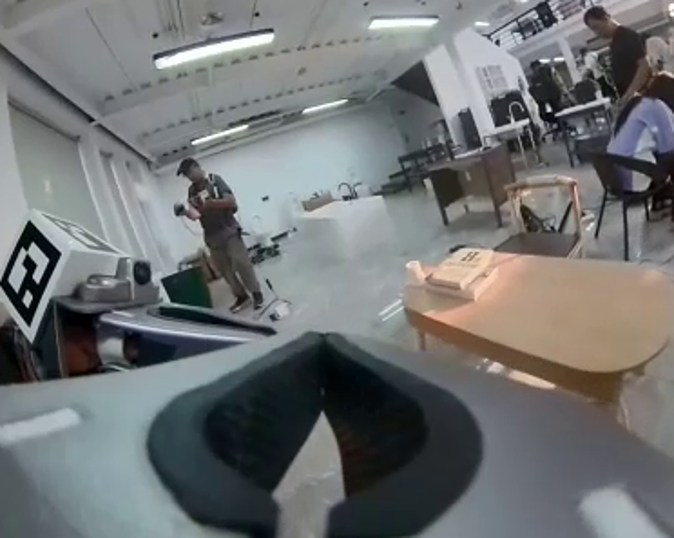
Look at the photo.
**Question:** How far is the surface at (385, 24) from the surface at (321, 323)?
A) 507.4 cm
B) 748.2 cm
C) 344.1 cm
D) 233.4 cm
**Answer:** C

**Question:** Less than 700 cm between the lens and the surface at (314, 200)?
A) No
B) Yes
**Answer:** B

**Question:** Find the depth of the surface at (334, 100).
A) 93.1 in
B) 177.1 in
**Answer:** B

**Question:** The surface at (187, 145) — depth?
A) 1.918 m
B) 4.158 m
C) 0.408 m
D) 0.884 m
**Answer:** B

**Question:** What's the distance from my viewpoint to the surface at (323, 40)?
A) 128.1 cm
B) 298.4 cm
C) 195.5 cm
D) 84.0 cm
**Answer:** B

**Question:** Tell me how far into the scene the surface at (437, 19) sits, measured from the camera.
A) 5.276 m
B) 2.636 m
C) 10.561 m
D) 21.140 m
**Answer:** B

